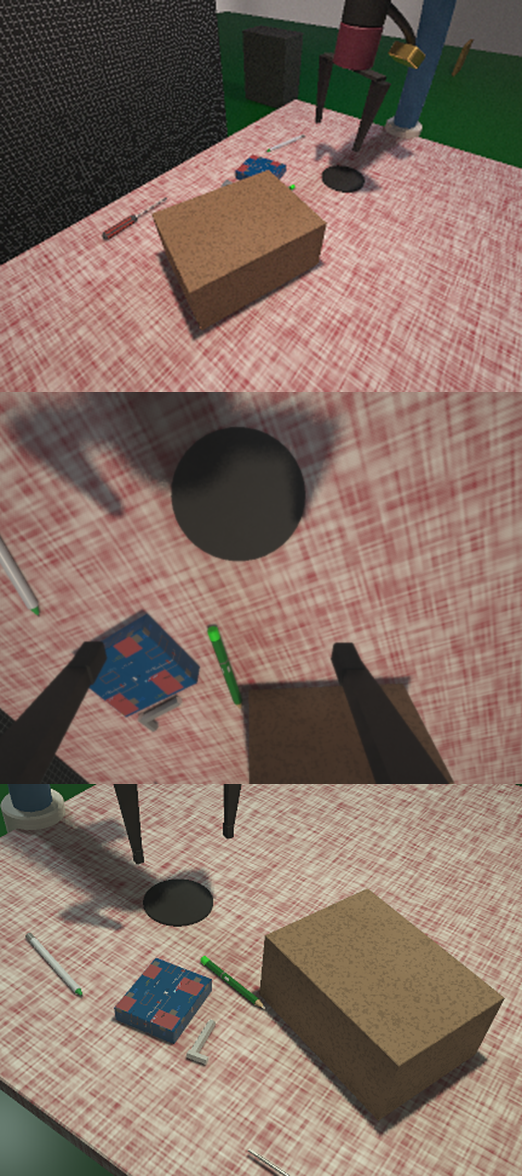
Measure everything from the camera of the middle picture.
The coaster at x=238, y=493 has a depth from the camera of 0.227 m.
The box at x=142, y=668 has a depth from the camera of 0.283 m.
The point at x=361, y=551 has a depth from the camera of 0.258 m.
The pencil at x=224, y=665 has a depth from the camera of 0.302 m.
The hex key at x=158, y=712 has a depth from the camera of 0.334 m.
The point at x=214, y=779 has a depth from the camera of 0.413 m.
